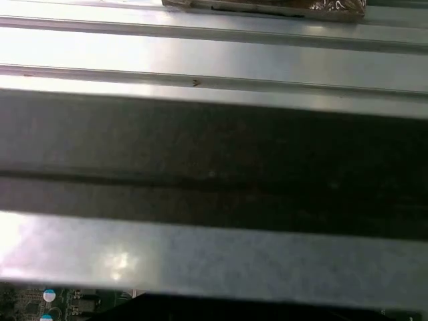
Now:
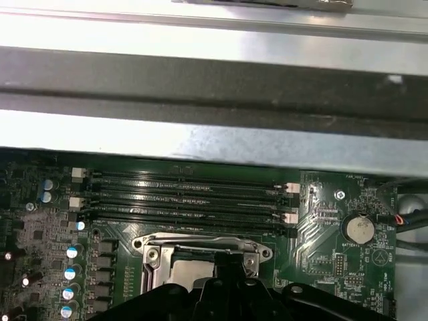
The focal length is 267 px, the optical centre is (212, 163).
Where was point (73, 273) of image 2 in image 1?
[49, 320]
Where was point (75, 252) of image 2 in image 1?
[53, 295]
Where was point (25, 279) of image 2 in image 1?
out of view
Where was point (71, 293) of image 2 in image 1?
out of view
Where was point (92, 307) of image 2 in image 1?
out of view
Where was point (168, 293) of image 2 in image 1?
on the gripper
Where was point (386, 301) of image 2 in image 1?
out of view
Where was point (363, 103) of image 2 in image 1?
on the gripper
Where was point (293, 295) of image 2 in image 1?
out of view
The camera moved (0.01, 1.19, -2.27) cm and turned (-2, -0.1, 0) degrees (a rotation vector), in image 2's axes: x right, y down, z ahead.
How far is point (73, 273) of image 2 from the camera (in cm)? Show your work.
Same point in image 1: (49, 320)
Lens distortion: small
With the camera's turn undone = (49, 320) rotated by (2, 0.1, 0) degrees = (53, 308)
Shift in y = 308 - 273 = 35 px
Pixels from centre = 308 - 163 = 145 px
Depth = (focal length * move down - pixels from centre * move ahead) / shift = (267 * 1.19 - 145 * (-2.27)) / 35 = (317.73 - (-329.15)) / 35 = 646.88 / 35 = 18.5 cm
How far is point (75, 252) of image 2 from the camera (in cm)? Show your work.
Same point in image 1: (53, 295)
Lens distortion: small
With the camera's turn undone = (53, 295) rotated by (2, 0.1, 0) degrees = (56, 283)
Shift in y = 283 - 252 = 31 px
Pixels from centre = 283 - 163 = 120 px
Depth = (focal length * move down - pixels from centre * move ahead) / shift = (267 * 1.19 - 120 * (-2.27)) / 31 = (317.73 - (-272.4)) / 31 = 590.13 / 31 = 19.0 cm
